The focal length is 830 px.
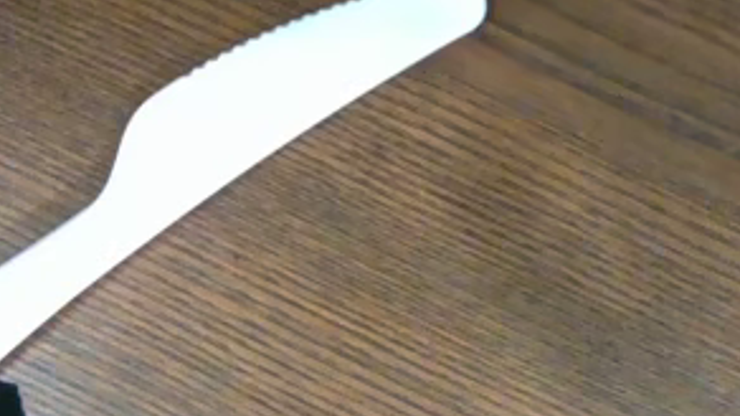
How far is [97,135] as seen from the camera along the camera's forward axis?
0.545ft

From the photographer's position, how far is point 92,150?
0.545ft

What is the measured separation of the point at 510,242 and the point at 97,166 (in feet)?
0.271

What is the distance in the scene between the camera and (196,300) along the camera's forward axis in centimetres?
16.6

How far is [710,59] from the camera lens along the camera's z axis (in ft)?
0.512

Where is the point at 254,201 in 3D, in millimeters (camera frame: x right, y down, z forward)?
(-22, -2, 164)

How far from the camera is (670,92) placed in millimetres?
157

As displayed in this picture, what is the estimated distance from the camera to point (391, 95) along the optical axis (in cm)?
16.1

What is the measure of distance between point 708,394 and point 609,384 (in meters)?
0.019

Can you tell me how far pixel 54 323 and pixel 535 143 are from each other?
0.101 metres

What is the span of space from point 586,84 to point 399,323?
2.33 inches

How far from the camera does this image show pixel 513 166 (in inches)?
6.29

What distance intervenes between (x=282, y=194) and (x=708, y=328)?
0.087 m

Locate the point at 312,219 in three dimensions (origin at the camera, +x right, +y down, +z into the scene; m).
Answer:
(-0.011, 0.002, 0.163)

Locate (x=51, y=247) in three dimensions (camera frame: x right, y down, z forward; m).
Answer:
(-0.062, 0.007, 0.166)

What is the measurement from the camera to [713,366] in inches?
6.23

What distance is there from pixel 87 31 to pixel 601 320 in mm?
116

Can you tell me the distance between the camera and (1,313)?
0.548 ft
